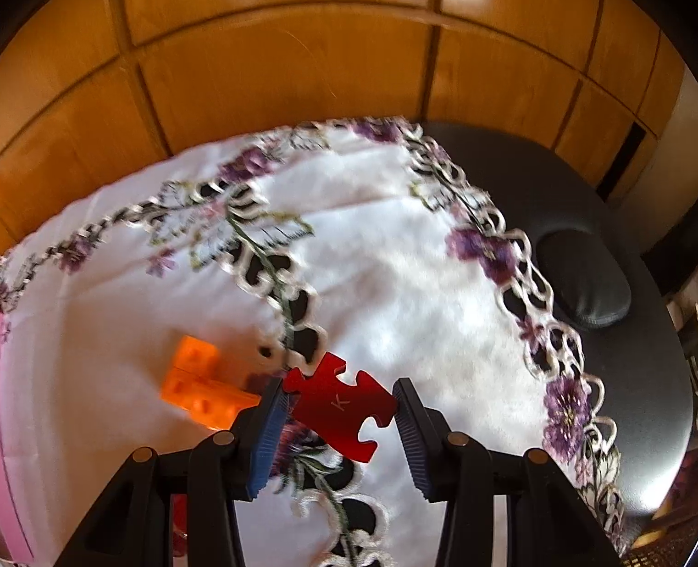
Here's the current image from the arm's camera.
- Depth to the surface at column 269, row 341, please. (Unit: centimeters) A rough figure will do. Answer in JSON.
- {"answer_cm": 16}
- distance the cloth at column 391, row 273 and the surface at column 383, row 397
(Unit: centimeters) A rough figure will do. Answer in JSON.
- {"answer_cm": 9}
